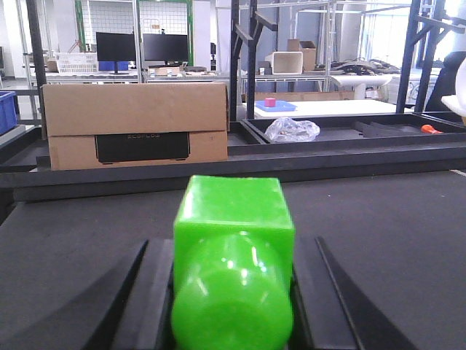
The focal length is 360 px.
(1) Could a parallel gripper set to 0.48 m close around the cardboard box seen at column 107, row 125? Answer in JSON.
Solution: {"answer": true}
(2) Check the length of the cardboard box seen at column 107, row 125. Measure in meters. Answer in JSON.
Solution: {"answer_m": 0.44}
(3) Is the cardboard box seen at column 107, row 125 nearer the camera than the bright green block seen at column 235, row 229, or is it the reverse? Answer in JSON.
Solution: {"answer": "bright green block"}
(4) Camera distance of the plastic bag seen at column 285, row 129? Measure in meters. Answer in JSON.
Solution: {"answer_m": 1.71}
